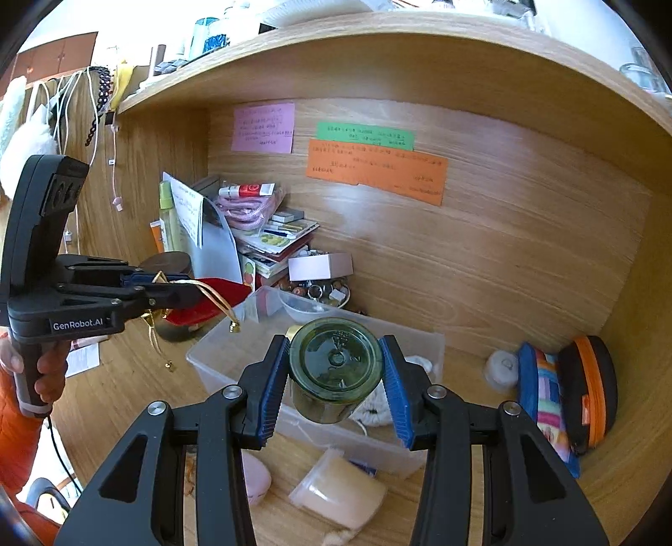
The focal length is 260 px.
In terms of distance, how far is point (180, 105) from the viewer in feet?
1.03

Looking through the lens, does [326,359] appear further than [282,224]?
No

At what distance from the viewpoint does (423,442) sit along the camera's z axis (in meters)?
0.06

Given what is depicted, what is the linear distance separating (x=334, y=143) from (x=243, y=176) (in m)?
0.20

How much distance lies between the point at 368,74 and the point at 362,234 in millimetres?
238

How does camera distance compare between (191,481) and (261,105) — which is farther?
(261,105)

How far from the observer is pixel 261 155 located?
40.8cm

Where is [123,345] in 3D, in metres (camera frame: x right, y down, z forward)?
(-0.338, 0.108, 0.308)

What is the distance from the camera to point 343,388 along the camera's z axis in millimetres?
94

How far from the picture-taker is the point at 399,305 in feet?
1.31

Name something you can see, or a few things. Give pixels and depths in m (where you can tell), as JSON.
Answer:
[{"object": "dark green glass bottle", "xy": [336, 370]}, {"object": "pale jar", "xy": [340, 492], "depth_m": 0.151}, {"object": "table", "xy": [476, 500]}]

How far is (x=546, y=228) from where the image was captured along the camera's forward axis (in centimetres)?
24.1

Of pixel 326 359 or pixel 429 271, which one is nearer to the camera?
pixel 326 359

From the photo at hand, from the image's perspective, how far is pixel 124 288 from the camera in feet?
0.42

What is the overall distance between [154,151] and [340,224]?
0.38 meters

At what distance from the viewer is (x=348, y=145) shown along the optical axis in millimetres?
331

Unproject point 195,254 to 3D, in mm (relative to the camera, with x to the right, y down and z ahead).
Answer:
(-244, -44, 414)

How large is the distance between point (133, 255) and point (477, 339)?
0.63m
